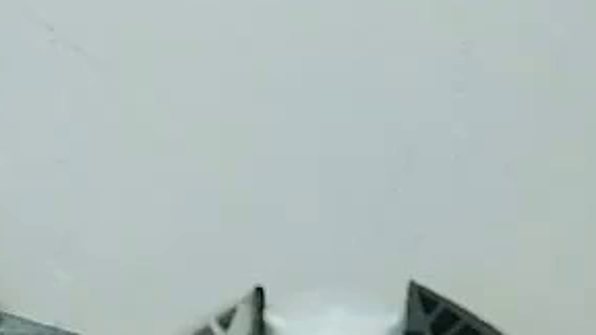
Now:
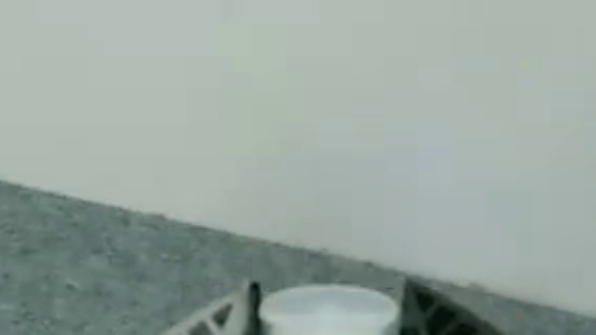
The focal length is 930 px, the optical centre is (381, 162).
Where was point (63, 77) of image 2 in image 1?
[239, 272]
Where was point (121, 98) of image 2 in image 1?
[288, 292]
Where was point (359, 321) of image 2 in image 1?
moved
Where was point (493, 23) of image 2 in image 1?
out of view
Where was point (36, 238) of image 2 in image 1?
out of view
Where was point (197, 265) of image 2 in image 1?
out of view
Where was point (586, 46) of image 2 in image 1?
out of view
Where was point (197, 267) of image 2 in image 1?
out of view
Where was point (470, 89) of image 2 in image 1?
out of view
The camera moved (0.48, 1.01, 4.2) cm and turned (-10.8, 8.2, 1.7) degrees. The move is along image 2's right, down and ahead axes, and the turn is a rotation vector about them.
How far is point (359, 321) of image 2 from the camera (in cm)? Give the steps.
Match in image 1: it moved, so can't triangulate
Estimated depth ≈ 12.7 cm
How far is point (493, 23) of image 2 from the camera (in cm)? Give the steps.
Match in image 1: out of view, so can't triangulate
Estimated depth ≈ 45.0 cm
